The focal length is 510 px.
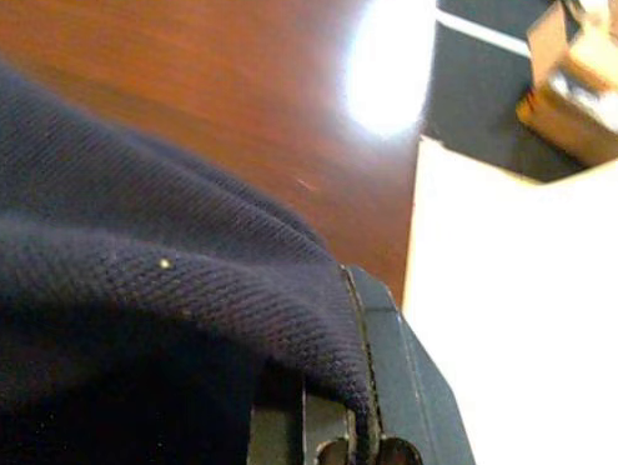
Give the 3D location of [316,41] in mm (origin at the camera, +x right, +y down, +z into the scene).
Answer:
(4, -101, 267)

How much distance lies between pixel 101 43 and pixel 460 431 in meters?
0.225

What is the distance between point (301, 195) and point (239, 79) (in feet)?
0.226

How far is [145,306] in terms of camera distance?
0.062 meters

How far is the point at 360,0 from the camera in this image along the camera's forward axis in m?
0.299

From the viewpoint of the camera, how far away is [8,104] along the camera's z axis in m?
0.079

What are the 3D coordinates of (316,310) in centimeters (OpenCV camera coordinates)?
(0.1, 1.0, 6.7)

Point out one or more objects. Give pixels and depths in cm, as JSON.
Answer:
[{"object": "sweatshirt", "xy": [85, 298], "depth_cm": 6.1}]

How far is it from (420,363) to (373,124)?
0.616 ft

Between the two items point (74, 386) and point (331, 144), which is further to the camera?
point (331, 144)

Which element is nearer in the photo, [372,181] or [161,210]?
[161,210]

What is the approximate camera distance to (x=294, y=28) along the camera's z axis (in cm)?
26.6

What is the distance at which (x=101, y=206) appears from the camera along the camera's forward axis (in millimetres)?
77

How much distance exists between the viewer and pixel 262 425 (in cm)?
6.4

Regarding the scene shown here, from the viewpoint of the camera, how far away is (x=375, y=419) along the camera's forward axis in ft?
0.210

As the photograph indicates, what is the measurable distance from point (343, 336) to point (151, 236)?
0.108 ft

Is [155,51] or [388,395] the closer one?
[388,395]

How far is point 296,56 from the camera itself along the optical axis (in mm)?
255
